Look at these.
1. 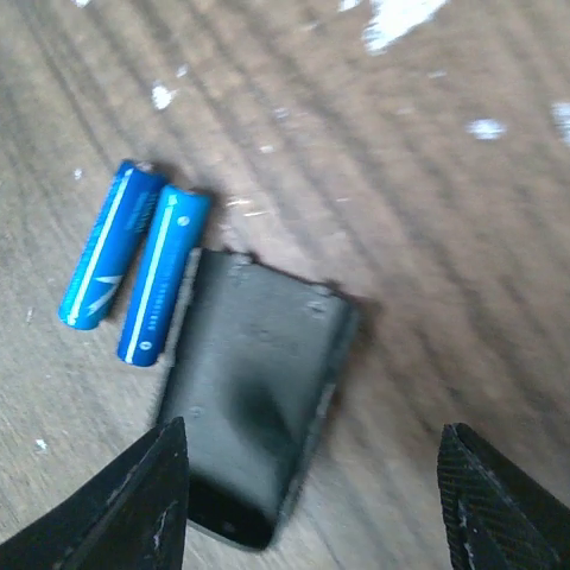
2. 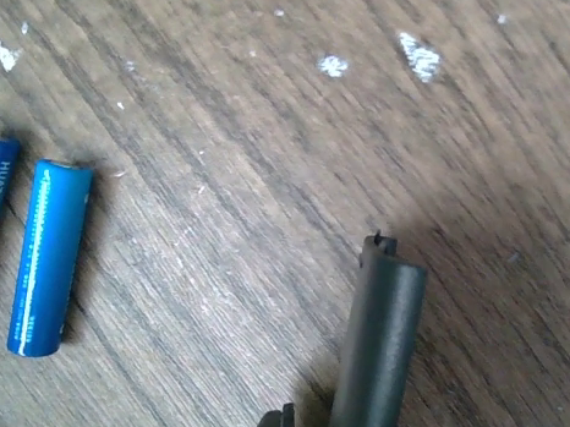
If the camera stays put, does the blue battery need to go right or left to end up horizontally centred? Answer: right
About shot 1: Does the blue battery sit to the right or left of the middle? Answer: left
